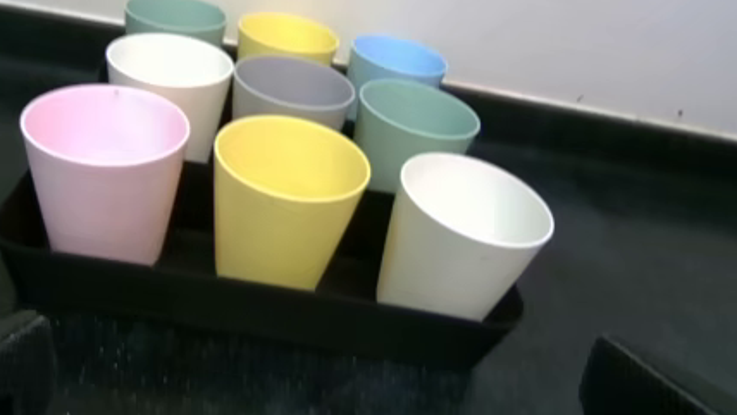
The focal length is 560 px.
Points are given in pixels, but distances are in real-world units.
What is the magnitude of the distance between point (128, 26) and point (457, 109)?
24.3 cm

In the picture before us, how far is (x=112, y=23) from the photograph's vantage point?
17.40 inches

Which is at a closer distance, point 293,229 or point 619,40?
point 293,229

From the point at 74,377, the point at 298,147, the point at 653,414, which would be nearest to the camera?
the point at 653,414

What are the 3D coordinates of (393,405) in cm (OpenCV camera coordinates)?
(1.1, 9.6, 27.9)

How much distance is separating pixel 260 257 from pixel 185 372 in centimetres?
6.4

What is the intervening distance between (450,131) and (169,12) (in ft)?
0.768

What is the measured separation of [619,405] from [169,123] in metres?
0.238

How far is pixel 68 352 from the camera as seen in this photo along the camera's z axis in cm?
24.3

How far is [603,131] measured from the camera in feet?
1.898

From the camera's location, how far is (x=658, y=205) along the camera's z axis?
0.552 m

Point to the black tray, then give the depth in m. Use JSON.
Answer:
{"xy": [250, 312], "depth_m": 0.273}

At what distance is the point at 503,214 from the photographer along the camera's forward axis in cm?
29.5

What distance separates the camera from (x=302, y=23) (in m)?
0.451

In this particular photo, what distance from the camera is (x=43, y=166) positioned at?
223mm

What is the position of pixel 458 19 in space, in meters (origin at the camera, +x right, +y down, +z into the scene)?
(0.078, -0.166, 0.501)

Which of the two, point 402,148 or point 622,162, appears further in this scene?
point 622,162

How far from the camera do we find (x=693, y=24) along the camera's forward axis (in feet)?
1.778
